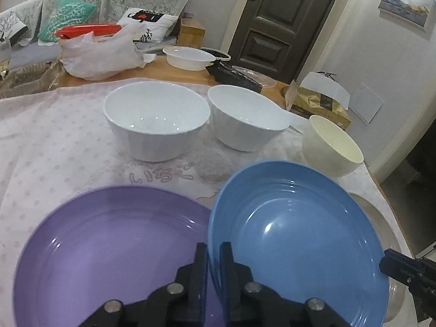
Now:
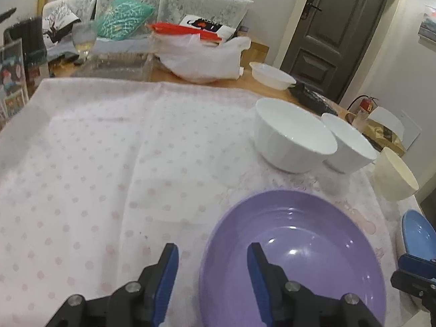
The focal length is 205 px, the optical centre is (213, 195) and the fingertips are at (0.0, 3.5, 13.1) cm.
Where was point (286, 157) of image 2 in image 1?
[144, 146]
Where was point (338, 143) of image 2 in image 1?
[216, 116]
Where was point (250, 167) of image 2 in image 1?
[105, 163]
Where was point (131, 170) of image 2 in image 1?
[6, 185]
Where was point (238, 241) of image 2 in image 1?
[60, 248]
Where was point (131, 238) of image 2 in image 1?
out of view
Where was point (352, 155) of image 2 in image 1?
[243, 128]
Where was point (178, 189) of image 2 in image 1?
[33, 197]
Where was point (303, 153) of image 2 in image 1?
[155, 138]
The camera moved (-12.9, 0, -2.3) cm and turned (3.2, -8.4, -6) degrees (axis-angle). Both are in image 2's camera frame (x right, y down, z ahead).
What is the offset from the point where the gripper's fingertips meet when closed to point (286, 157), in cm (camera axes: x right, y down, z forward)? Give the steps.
Same point in image 1: (144, 146)
Lens distortion: too large to triangulate
Estimated depth ≈ 22.0 cm
Right of the camera ≈ 8.4 cm
Down from the camera ≈ -4.3 cm
From the fingertips = (right, down, depth) - fingertips = (8.4, -4.3, 22.0) - (0.0, 3.5, 13.1) = (8.4, -7.8, 8.9) cm
Is that point where the fingertips would close? no
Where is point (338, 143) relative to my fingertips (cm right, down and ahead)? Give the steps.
Same point in image 1: (216, 116)
Lens distortion: too large to triangulate
Estimated depth ≈ 24.8 cm
Right of the camera ≈ 18.2 cm
Down from the camera ≈ -7.5 cm
From the fingertips = (right, down, depth) - fingertips = (18.2, -7.5, 24.8) - (0.0, 3.5, 13.1) = (18.2, -11.0, 11.7) cm
Is that point where the fingertips would close? no
